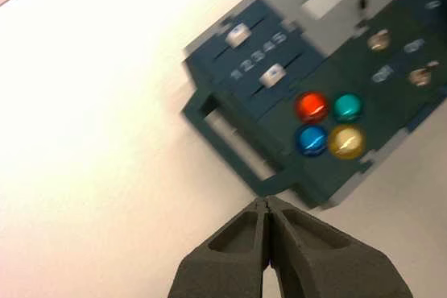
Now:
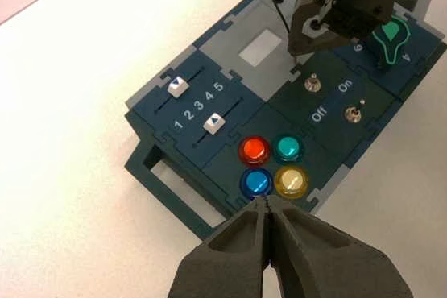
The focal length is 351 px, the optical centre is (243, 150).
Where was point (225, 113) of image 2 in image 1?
[285, 66]
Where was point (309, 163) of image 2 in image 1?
[367, 123]
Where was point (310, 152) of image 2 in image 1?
[369, 113]
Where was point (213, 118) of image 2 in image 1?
[272, 70]
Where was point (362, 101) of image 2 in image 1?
[434, 62]
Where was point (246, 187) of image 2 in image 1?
[299, 143]
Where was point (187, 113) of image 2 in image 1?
[245, 63]
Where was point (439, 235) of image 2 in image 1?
out of view
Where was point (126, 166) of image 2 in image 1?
[181, 113]
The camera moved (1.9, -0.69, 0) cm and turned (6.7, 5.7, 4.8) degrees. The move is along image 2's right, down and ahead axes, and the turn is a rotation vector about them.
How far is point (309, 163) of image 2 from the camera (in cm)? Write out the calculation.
Same point in image 1: (367, 123)
Lens distortion: small
With the camera's turn undone = (367, 123) rotated by (-6.7, -5.7, -4.8) degrees = (328, 156)
Shift in x = 328 - 309 = 19 px
Pixels from centre = 328 - 243 = 85 px
Depth = (focal length * move right - pixels from centre * move ahead) / shift = (351 * 1.9 - 85 * 0) / 19 = (666.9 - 0) / 19 = 666.9 / 19 = 35.1 cm
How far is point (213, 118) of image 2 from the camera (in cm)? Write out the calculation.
Same point in image 1: (272, 70)
Lens distortion: small
With the camera's turn undone = (272, 70) rotated by (-6.7, -5.7, -4.8) degrees = (232, 112)
Shift in x = 232 - 213 = 19 px
Pixels from centre = 232 - 243 = -11 px
Depth = (focal length * move right - pixels from centre * move ahead) / shift = (351 * 1.9 - (-11) * 0) / 19 = (666.9 - 0) / 19 = 666.9 / 19 = 35.1 cm
